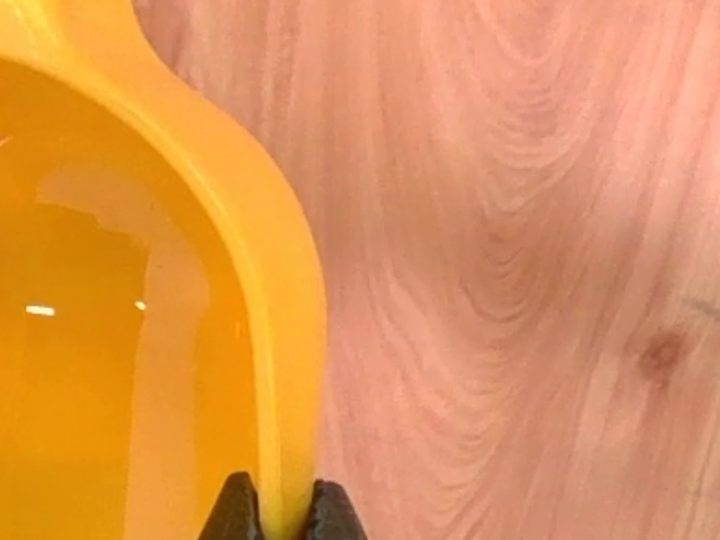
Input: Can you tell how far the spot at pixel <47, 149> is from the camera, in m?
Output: roughly 0.143 meters
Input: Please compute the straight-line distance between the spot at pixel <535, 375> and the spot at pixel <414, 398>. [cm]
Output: roughly 3.5 centimeters
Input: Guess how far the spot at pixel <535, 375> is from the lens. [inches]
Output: roughly 13.5 inches
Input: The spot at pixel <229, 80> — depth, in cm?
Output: roughly 31.5 centimeters
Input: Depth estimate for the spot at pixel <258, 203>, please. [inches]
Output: roughly 5.0 inches
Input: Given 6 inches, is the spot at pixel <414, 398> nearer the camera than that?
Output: no
